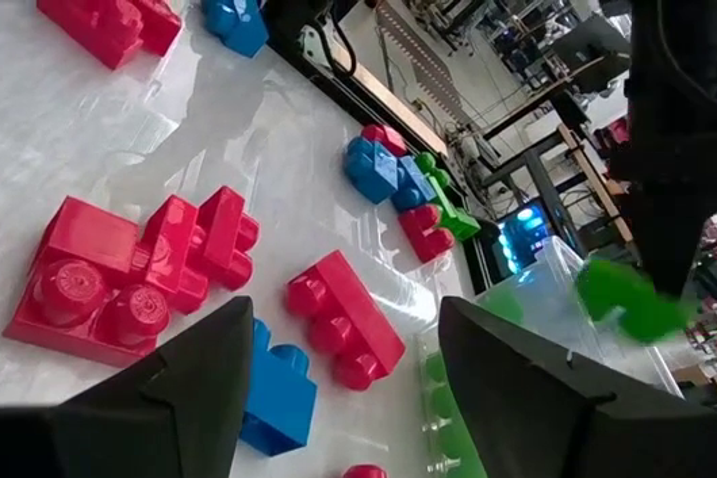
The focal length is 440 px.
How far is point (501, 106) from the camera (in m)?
4.20
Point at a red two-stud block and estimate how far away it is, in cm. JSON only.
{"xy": [110, 279], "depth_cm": 21.4}
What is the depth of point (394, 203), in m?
0.53
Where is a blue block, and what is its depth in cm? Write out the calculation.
Position in the image: (282, 397)
Endpoints: (272, 456), (287, 344)
Size in pixels = sqrt((287 - 272)**2 + (456 - 344)**2) = 113 px
Physical size ~ 6.3 cm
Depth = focal length * physical size / size in pixels = 440 * 6.3 / 113 = 24.5 cm
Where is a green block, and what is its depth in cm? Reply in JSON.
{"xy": [452, 217], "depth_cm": 56.3}
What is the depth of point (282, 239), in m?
0.36
